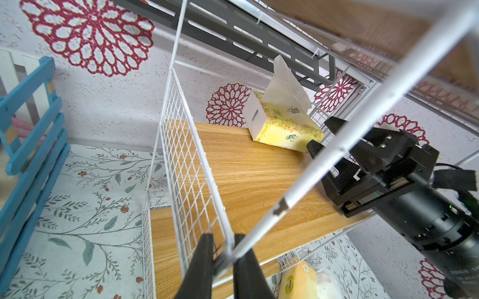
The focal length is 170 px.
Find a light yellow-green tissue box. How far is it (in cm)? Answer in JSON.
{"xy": [282, 127], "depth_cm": 24.1}
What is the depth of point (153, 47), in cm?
36.8
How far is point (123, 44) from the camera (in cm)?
34.9
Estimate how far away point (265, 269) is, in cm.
37.9
